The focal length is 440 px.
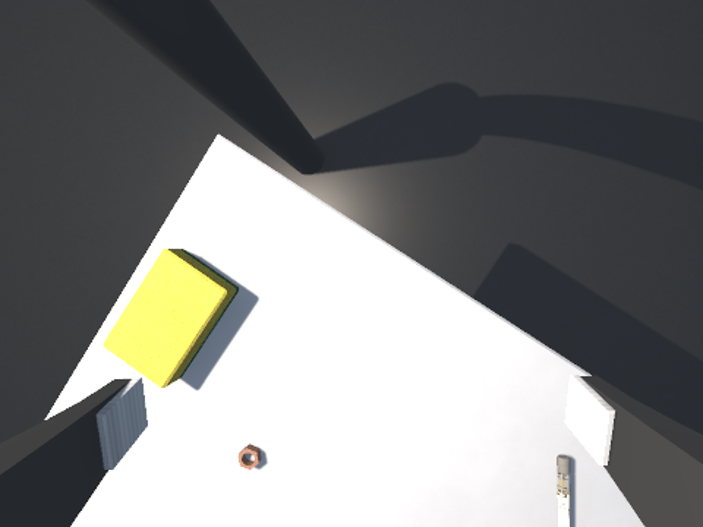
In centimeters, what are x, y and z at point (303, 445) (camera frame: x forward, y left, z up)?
(36.7, 3.9, -15.0)

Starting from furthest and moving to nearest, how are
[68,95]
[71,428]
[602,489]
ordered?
[68,95], [602,489], [71,428]

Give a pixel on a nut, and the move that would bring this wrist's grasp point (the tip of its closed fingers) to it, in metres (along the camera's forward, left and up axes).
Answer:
[245, 460], offset (0.263, 0.089, -0.130)

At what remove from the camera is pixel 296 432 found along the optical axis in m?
0.367

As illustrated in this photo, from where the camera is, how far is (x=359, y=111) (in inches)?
48.27

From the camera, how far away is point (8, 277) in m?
1.345

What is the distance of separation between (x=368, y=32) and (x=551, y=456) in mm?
1176

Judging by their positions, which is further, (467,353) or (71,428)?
(467,353)

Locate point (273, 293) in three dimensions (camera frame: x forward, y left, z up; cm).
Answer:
(36.5, 6.4, -2.5)

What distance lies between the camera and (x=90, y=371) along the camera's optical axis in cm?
38.3

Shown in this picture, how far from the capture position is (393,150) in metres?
1.221

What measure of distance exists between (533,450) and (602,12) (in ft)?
4.115

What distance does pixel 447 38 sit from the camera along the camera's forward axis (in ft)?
3.924

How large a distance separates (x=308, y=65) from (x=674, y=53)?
968mm

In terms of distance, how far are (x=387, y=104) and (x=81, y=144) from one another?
89.2cm

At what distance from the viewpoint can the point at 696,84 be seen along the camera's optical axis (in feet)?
3.732

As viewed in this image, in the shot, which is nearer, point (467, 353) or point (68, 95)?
point (467, 353)

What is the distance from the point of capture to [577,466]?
34.6 centimetres

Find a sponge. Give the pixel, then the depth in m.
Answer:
(170,316), 0.343 m
